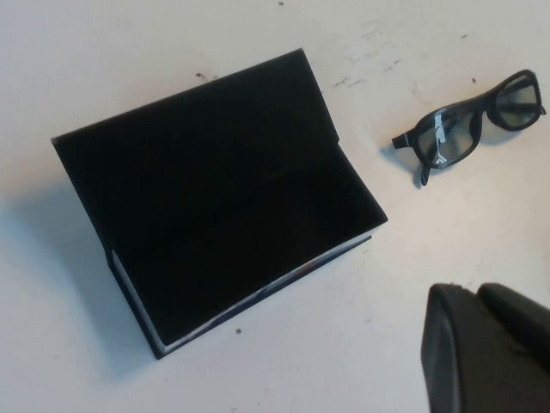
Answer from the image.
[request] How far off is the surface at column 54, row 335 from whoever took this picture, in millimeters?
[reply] 310
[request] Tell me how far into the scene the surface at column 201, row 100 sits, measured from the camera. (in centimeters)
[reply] 32.2
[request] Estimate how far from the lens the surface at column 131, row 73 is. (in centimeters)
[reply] 39.2
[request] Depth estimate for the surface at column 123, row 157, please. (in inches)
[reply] 11.8
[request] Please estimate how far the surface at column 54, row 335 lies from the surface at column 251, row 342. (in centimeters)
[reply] 11.7
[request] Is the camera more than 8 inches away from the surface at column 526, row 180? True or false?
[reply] true
